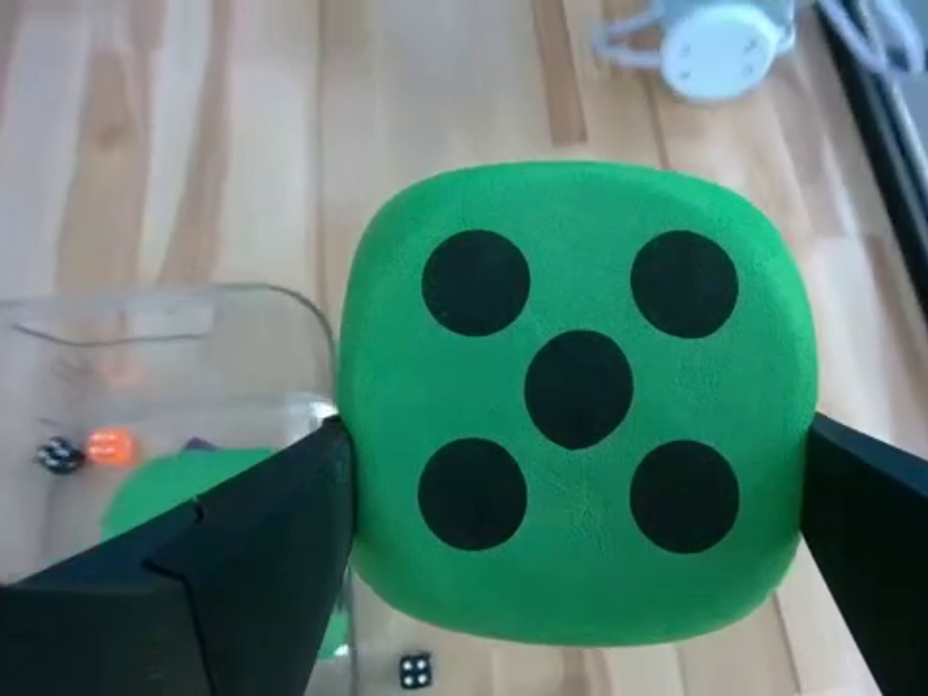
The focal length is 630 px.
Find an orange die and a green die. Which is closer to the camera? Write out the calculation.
Orange die: at (111, 443), depth: about 30.8 cm
Green die: at (579, 360), depth: about 9.8 cm
Comparison: 9.8 < 30.8
Closer to the camera: green die
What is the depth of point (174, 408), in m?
0.320
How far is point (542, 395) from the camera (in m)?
0.098
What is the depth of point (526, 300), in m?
0.099
